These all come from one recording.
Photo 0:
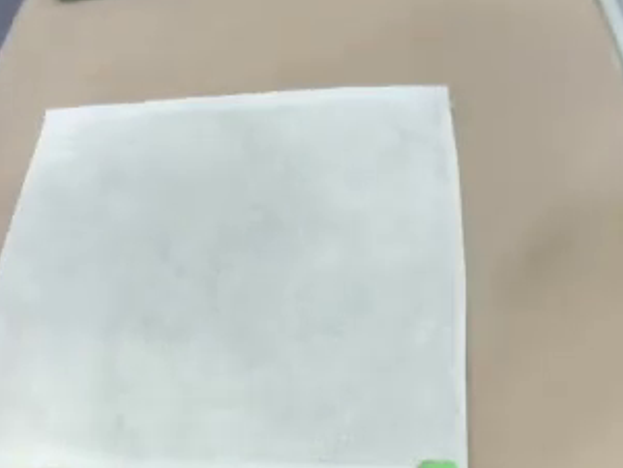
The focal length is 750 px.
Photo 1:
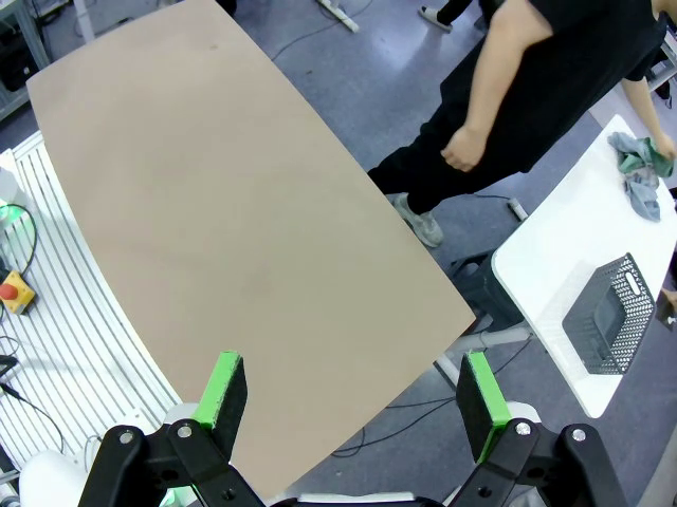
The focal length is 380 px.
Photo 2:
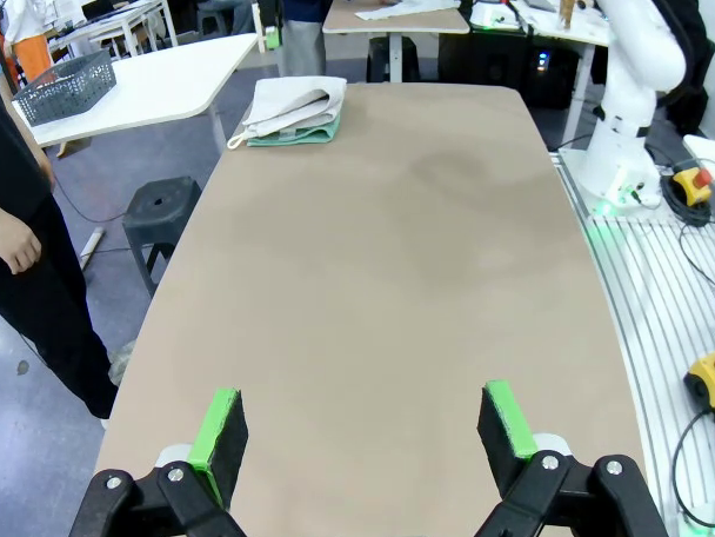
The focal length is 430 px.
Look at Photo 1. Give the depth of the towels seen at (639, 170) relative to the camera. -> about 1.157 meters
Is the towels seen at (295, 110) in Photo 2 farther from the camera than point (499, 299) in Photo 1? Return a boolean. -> false
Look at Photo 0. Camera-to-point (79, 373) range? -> about 0.489 meters
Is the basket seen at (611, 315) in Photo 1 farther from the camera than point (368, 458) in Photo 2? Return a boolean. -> true
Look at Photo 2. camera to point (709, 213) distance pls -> about 0.753 meters
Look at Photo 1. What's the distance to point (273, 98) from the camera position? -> about 0.860 meters
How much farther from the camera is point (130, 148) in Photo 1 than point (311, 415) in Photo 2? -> 0.319 meters
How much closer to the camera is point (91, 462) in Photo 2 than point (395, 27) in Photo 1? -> 1.114 meters
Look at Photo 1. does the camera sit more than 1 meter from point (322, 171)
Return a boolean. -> false
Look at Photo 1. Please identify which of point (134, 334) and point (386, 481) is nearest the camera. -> point (134, 334)
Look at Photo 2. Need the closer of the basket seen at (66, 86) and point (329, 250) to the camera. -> point (329, 250)
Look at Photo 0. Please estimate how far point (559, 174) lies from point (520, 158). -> about 0.033 meters
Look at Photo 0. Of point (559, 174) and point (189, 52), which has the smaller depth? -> point (559, 174)
